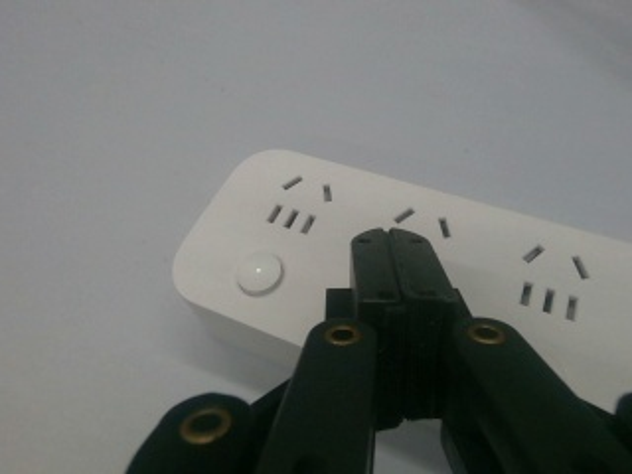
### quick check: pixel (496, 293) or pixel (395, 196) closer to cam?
Of pixel (496, 293) and pixel (395, 196), the camera is closer to pixel (496, 293).

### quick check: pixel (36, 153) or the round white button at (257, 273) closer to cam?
Of pixel (36, 153) and the round white button at (257, 273), the camera is closer to the round white button at (257, 273).

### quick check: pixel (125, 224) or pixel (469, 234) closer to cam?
Of pixel (125, 224) and pixel (469, 234), the camera is closer to pixel (469, 234).

